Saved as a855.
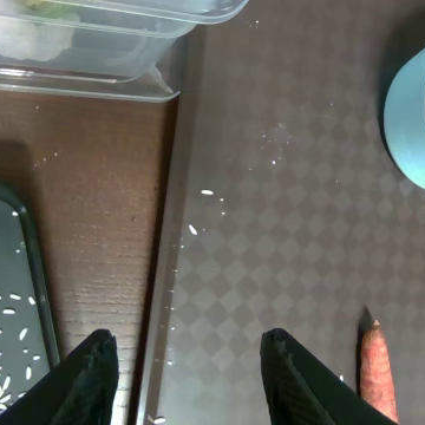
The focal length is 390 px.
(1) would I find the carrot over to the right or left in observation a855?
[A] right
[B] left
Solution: A
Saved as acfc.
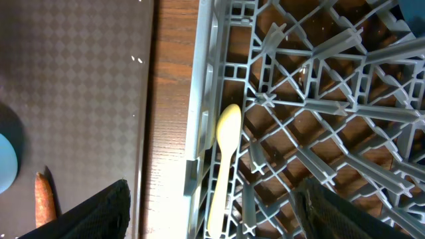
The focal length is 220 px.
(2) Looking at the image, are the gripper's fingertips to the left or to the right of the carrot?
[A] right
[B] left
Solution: A
